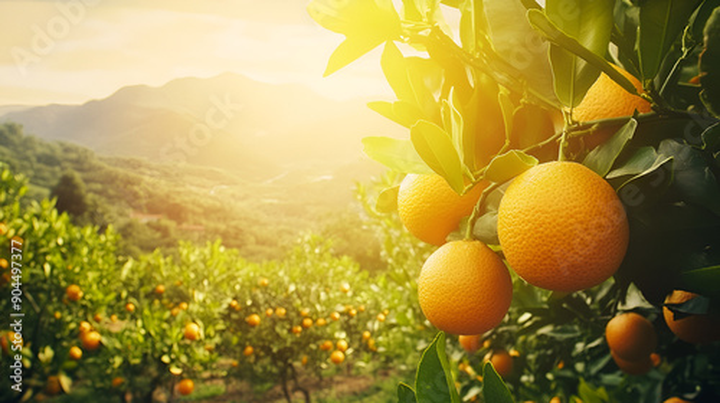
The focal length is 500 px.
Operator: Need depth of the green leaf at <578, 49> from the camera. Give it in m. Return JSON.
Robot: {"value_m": 0.288}
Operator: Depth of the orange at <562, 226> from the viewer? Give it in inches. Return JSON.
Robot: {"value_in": 11.9}
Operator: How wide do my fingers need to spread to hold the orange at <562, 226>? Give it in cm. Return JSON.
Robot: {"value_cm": 7.6}
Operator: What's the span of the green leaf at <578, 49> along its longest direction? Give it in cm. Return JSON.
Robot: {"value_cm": 7.9}
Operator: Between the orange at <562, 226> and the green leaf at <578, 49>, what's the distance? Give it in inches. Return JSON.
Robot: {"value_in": 4.1}
